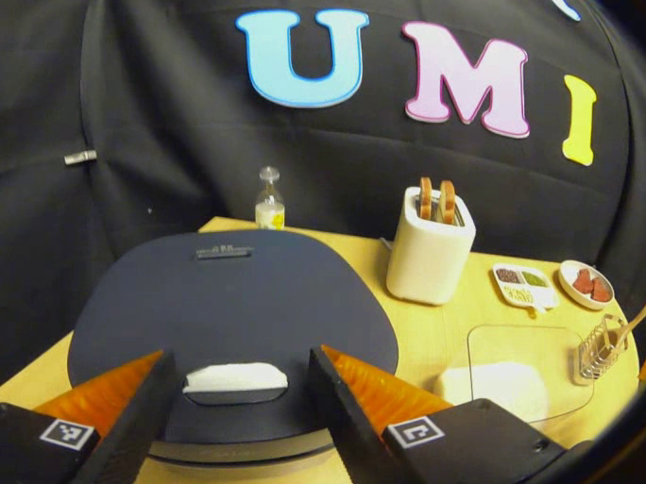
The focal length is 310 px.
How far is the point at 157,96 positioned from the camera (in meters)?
0.663

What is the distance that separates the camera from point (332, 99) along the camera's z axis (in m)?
0.659

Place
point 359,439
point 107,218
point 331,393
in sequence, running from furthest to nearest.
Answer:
point 107,218 > point 331,393 > point 359,439

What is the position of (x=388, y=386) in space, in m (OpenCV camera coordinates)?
(0.031, 0.067, 0.112)

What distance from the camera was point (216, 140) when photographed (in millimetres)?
721

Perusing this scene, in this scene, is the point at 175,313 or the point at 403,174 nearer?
the point at 175,313

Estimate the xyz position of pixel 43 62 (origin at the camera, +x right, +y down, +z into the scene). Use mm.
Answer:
(-718, -579, 407)

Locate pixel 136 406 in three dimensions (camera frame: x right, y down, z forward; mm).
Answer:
(-61, 70, 78)

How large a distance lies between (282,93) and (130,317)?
685 mm

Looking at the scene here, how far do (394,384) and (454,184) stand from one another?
725 mm

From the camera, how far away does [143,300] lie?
0.185m

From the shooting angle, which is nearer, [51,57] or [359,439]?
[359,439]

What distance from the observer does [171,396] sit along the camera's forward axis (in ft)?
0.386

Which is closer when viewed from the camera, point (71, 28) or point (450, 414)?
point (450, 414)

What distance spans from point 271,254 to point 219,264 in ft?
0.155

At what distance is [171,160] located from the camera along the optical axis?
758mm

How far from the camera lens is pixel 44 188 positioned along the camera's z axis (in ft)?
1.813

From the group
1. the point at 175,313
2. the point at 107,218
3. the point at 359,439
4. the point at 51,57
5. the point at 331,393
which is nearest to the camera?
the point at 359,439

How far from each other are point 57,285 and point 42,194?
32.3 centimetres

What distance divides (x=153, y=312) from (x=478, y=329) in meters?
0.416

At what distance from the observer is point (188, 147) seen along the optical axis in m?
0.734

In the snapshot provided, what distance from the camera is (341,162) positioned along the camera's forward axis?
0.729 meters
